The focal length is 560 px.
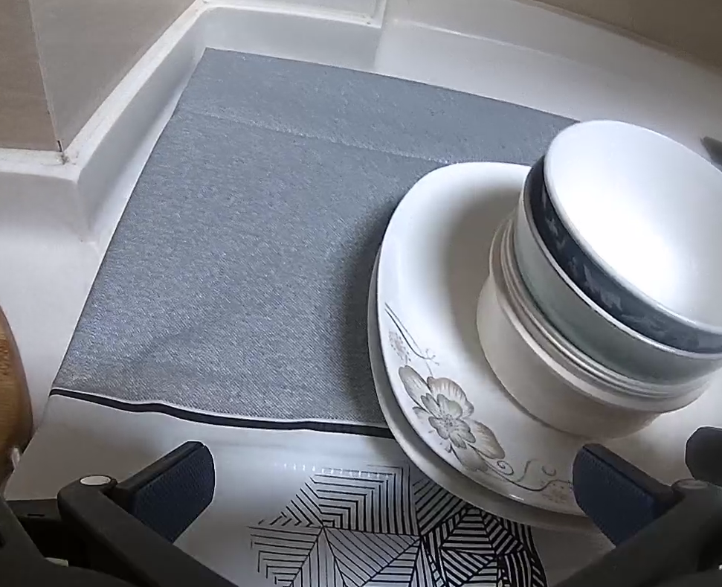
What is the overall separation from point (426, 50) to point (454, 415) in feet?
1.323

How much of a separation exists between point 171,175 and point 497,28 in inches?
15.62

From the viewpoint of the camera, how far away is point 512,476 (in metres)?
0.207

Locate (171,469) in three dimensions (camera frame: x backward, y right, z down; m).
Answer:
(-0.118, -0.044, 0.040)

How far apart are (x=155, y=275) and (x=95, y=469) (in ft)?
0.362

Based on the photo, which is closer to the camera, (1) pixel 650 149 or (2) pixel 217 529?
(2) pixel 217 529

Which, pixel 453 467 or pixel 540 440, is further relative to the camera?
pixel 540 440

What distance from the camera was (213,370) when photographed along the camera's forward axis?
25.7 cm

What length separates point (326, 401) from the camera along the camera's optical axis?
256 millimetres

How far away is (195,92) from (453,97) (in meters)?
0.205

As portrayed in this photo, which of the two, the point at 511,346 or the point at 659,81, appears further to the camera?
the point at 659,81

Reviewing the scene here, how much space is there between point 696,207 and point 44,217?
1.132 ft

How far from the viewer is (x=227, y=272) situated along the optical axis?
291mm

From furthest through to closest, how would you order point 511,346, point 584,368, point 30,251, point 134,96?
point 134,96 > point 30,251 > point 511,346 > point 584,368

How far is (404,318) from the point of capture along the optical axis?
0.813 ft

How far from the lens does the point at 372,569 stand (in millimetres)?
203

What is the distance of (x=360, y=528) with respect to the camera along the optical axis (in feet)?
0.716

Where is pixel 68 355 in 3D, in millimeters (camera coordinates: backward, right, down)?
(-247, -146, 29)

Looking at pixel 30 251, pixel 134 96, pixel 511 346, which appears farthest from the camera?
pixel 134 96

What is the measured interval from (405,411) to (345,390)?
59 mm

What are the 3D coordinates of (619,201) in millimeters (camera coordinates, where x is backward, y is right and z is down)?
(-233, 118, -43)

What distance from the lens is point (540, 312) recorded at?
207mm

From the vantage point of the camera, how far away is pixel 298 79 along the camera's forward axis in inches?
15.71
